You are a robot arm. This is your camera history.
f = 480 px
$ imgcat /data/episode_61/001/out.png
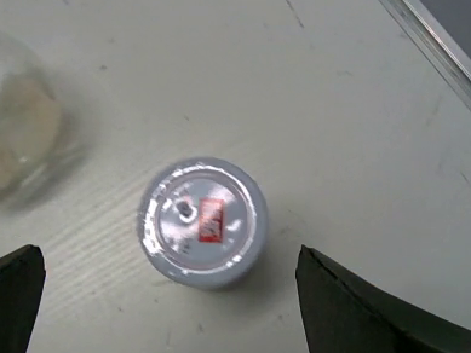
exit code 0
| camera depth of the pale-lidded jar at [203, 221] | 0.220 meters |
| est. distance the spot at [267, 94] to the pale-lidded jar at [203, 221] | 0.143 meters |
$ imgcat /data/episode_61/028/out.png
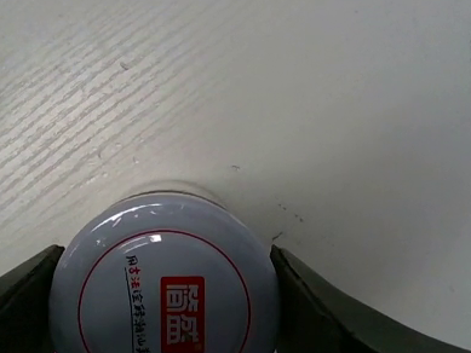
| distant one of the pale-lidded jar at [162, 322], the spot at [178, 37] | The spot at [178, 37] |
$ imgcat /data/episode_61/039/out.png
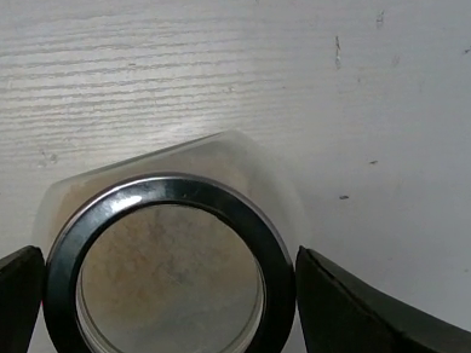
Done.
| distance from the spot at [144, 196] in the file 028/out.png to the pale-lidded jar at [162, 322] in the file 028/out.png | 0.032 meters |
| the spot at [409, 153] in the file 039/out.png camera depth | 0.239 meters |
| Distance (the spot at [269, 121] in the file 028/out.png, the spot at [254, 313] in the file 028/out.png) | 0.114 meters |
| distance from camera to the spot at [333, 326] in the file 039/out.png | 0.112 meters |
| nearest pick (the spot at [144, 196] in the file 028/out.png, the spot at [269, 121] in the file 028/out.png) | The spot at [144, 196] in the file 028/out.png |
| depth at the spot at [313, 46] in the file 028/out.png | 0.217 meters |
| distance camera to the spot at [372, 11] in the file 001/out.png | 0.351 meters |
